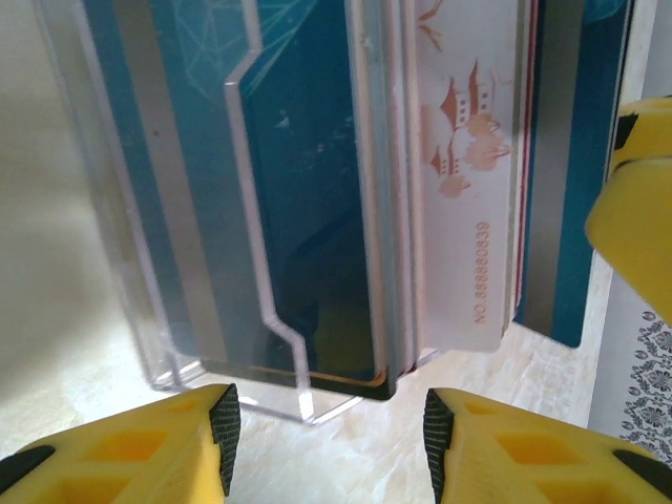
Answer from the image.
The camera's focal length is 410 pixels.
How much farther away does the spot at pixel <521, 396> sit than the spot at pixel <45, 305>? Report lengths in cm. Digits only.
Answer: 26.2
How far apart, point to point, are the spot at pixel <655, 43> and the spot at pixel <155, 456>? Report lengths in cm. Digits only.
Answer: 65.3
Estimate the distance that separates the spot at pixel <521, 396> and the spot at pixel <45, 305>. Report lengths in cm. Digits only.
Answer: 36.5
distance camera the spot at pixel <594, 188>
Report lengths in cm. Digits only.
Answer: 9.3
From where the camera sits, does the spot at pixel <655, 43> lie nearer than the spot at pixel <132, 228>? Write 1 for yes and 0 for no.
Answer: 0
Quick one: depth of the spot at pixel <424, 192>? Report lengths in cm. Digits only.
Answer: 9.0
